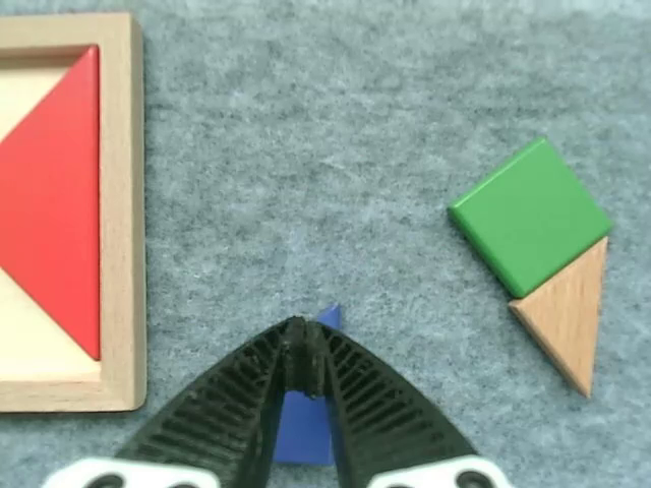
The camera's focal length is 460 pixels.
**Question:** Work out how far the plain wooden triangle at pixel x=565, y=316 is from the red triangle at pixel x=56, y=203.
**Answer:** Close to 15 centimeters.

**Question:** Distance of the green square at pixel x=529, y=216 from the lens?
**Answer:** It's 14 centimeters away.

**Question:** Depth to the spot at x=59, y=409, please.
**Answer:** About 14 centimeters.

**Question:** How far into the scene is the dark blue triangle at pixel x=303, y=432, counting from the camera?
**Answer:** 13 centimeters or so.

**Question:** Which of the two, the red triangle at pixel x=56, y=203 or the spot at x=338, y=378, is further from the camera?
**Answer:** Probably the red triangle at pixel x=56, y=203.

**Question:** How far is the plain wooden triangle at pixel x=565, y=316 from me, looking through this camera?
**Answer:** Somewhere near 13 centimeters.

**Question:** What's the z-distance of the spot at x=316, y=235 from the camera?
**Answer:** Depth: 14 centimeters.

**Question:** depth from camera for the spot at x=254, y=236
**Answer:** That's 14 centimeters.

